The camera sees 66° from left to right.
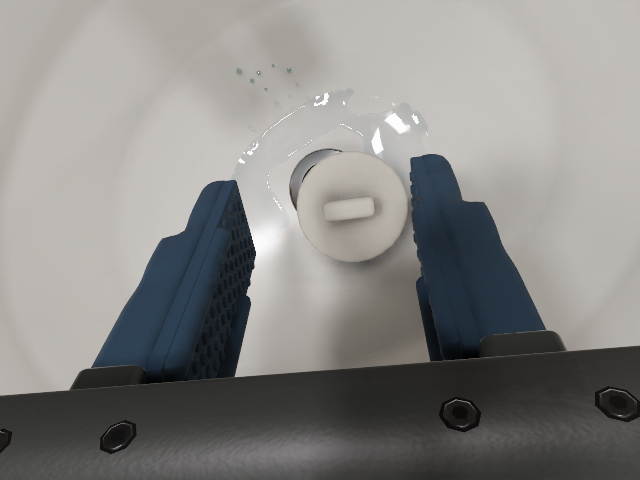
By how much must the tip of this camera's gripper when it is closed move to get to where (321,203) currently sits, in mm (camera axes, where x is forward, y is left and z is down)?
(114, 2, -10)

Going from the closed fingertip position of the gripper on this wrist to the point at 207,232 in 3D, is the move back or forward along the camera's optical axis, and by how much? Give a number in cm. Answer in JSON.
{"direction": "back", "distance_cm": 2.9}

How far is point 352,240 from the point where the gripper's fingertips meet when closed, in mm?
115

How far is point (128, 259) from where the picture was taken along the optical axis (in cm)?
26.8

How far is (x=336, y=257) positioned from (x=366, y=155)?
0.186 feet

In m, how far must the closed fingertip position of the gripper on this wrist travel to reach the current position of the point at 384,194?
0.114

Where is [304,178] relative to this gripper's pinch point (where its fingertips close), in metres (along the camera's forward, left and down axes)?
(0.114, 0.011, -0.023)

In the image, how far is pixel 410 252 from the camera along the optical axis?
269 mm

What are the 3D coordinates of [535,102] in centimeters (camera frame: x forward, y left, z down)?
(23.5, -10.2, -6.5)

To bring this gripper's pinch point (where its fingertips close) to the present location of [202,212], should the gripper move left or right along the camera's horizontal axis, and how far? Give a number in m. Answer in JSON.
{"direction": "left", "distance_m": 0.034}

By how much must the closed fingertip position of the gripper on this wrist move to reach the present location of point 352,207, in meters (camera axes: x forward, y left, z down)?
(0.089, -0.013, -0.006)

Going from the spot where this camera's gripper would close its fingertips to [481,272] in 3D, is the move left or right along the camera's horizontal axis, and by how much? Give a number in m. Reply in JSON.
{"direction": "right", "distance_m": 0.028}

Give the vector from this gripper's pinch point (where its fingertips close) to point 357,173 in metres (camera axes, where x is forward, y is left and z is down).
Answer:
(0.109, -0.017, -0.025)

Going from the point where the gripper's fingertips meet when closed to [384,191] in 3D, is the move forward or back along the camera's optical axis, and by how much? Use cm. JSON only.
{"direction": "forward", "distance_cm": 10.9}

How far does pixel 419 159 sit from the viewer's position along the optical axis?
14.0 cm

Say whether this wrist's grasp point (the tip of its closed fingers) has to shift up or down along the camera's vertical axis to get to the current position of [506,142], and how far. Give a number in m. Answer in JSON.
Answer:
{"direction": "up", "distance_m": 0.038}

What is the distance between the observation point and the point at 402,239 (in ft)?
0.897

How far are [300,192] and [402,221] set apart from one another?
0.057 metres

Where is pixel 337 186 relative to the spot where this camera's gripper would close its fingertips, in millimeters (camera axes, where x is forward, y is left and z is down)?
(111, -7, -19)

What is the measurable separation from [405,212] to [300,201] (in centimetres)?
5.6
